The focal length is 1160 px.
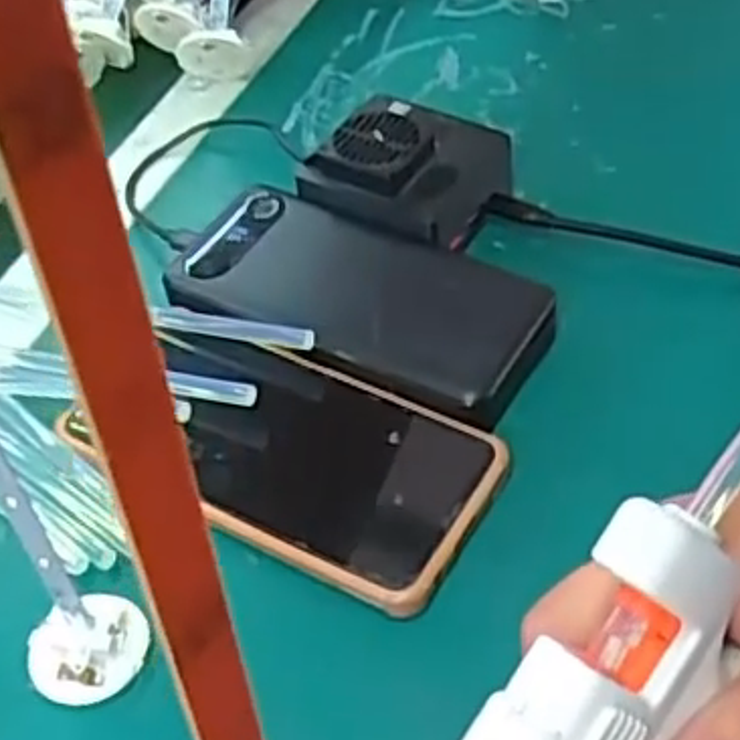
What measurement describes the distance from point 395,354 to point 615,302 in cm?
12.0

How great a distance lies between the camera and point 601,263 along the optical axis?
505 mm

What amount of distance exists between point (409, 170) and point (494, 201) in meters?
0.048

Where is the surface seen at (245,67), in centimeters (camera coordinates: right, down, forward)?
(-6.4, -15.8, 60.9)

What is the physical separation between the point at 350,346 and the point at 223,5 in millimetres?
253

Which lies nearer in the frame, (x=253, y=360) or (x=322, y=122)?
(x=253, y=360)

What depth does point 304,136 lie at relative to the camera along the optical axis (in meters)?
0.588

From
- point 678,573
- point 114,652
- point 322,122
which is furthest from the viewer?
point 322,122

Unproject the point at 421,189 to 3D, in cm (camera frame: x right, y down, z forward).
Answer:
(2.3, -7.9, 50.1)

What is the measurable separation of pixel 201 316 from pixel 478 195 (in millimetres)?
141

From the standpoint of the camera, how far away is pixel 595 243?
50.3cm

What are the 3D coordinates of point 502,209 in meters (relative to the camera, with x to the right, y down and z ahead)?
(0.061, -0.073, 0.523)

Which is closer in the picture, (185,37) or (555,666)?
(555,666)

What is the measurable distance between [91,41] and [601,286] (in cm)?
29.9

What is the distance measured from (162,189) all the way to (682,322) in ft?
0.833

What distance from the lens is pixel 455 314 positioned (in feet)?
1.522

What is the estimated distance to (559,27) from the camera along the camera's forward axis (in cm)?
63.5

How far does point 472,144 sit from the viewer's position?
20.59 inches

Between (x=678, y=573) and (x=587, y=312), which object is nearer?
(x=678, y=573)

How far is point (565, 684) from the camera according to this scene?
245mm

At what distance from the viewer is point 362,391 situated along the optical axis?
0.457 meters

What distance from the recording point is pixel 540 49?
2.035 feet

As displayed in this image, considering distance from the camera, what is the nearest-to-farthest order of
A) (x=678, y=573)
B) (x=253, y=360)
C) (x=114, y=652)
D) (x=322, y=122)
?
(x=678, y=573) < (x=114, y=652) < (x=253, y=360) < (x=322, y=122)
